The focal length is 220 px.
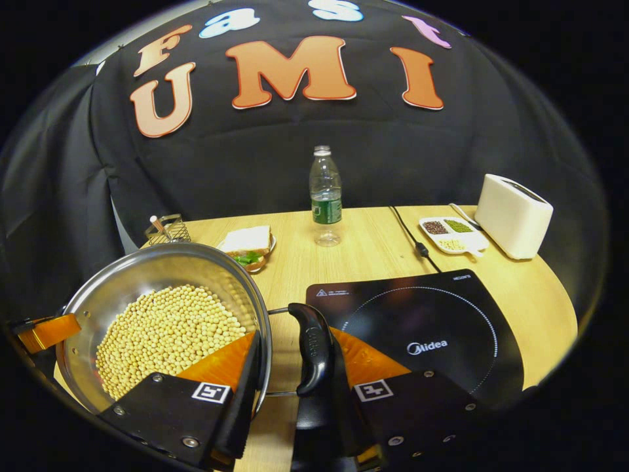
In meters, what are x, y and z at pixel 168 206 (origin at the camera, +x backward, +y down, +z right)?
(-0.566, -0.116, -0.482)

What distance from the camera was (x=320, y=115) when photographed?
18.59 inches

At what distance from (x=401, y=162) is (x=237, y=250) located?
1.716 ft

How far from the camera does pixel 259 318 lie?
0.436 feet

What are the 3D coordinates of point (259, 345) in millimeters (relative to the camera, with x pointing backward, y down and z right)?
(-112, 79, -33)

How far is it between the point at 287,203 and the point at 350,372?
58.1 centimetres

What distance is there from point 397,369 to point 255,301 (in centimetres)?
11.2

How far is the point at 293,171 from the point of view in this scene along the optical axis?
0.567 metres

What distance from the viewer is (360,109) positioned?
46.1cm

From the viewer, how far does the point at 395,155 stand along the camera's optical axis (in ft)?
1.764

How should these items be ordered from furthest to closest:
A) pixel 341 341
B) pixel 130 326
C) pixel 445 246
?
1. pixel 445 246
2. pixel 130 326
3. pixel 341 341

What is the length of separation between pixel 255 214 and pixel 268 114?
34.8 cm

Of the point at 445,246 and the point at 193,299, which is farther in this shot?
the point at 445,246

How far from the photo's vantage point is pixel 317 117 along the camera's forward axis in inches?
18.72

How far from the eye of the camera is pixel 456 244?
381mm

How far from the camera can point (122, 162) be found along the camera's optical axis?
0.426m

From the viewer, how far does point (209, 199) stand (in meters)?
0.587

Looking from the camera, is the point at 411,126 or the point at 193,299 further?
the point at 411,126

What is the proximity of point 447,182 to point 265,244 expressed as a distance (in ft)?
2.045

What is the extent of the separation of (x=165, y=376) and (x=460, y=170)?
0.828 metres

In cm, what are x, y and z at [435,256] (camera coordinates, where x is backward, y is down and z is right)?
(-37.5, 4.5, 24.9)

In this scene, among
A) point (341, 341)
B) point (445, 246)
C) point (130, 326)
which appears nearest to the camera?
point (341, 341)

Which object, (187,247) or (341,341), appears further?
(187,247)
